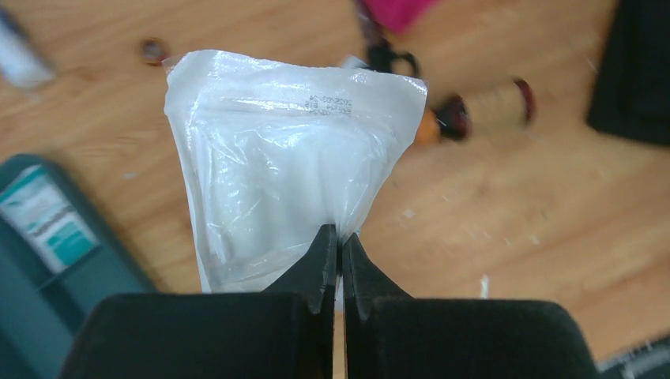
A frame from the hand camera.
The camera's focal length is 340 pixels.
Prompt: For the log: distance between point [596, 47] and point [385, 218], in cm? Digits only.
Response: 26.2

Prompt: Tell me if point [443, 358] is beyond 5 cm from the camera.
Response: nope

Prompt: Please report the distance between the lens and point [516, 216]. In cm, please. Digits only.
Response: 32.9

